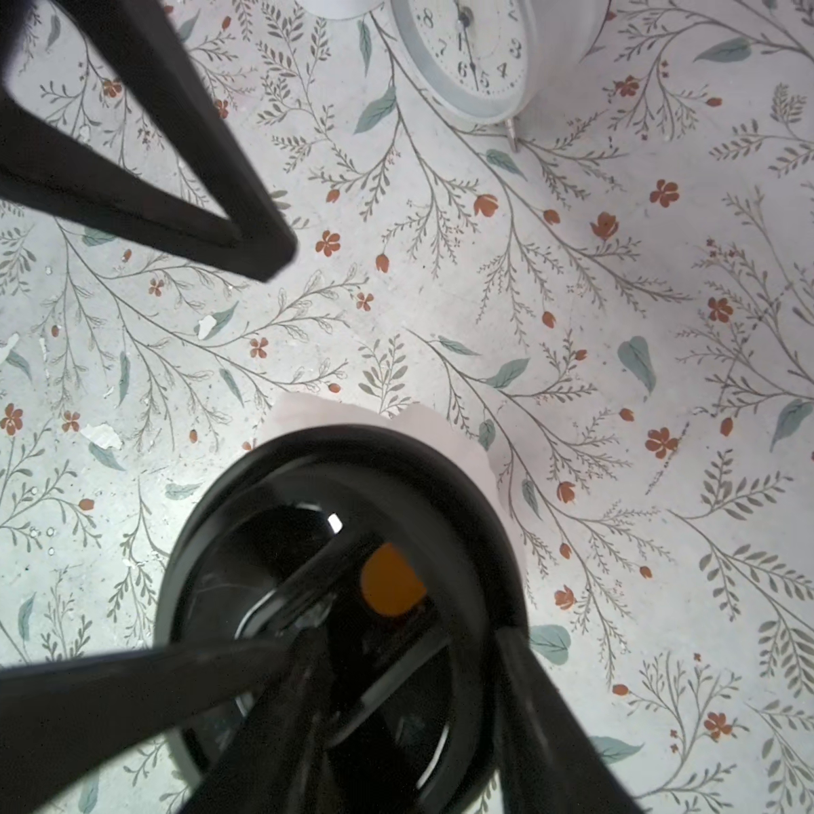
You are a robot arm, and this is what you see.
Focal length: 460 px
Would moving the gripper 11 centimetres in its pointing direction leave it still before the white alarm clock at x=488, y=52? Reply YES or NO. YES
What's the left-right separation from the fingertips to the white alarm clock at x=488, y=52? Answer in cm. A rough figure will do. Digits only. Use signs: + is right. +4
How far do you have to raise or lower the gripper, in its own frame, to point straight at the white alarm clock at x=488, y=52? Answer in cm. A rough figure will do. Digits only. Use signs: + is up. +14
